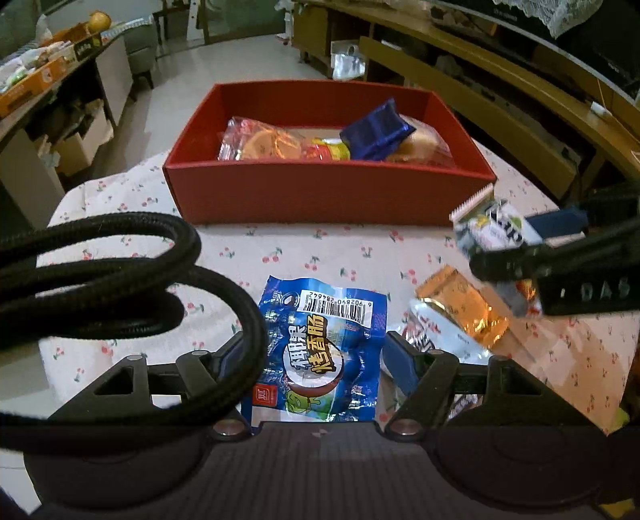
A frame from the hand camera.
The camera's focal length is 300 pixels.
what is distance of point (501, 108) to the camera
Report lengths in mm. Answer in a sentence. The camera sees point (501, 108) at a depth of 419 millimeters.
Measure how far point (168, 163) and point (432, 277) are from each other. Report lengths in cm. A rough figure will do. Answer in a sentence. Measured in 3D, the distance from point (168, 163) to point (432, 277) is 24 centimeters.
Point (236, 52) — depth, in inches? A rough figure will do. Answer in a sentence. The camera is separated from point (236, 52) by 63 inches.
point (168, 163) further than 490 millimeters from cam No
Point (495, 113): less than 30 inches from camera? Yes
